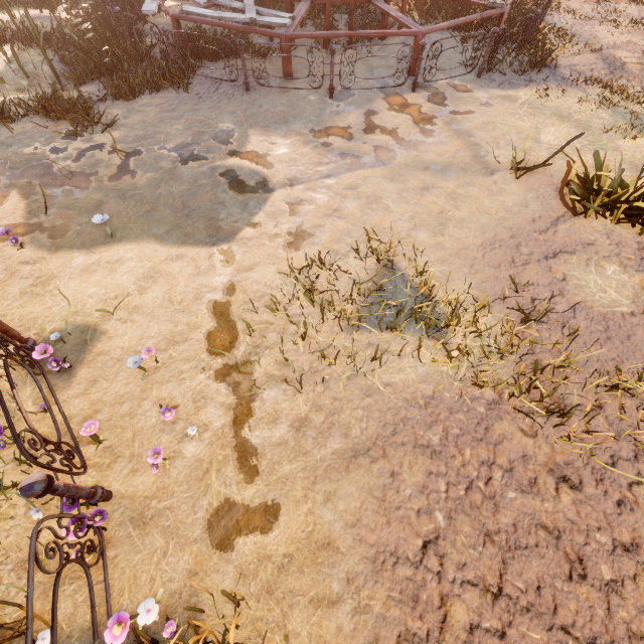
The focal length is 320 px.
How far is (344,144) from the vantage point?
6.44 meters

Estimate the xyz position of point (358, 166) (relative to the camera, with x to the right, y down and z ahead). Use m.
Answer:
(0.68, -2.89, 5.99)

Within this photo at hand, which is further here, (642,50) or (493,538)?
(642,50)

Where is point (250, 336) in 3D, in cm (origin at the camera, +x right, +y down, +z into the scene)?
(-87, 18, 391)

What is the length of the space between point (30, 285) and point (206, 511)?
393 centimetres

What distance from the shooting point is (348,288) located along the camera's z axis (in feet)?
13.5

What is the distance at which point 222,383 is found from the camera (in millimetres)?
3666

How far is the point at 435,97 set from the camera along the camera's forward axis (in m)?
7.62

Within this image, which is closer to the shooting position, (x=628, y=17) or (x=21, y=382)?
(x=21, y=382)

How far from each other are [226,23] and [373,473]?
1005cm

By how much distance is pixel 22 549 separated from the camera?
9.10 ft

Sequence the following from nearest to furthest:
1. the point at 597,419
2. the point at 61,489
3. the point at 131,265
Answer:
the point at 61,489, the point at 597,419, the point at 131,265

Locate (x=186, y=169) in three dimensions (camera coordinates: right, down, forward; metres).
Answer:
(-2.49, -2.80, 5.92)

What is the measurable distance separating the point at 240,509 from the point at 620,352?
4.57 metres

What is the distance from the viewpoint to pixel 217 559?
276cm

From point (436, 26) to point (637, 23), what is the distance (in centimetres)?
707

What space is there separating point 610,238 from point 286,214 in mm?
4972

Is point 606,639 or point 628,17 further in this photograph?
point 628,17

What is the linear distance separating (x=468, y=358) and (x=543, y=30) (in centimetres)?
1034

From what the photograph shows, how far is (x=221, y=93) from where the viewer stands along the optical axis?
299 inches

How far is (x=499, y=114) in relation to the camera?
23.1ft

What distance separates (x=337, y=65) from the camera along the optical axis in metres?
8.74

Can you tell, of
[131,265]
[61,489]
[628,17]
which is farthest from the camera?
[628,17]
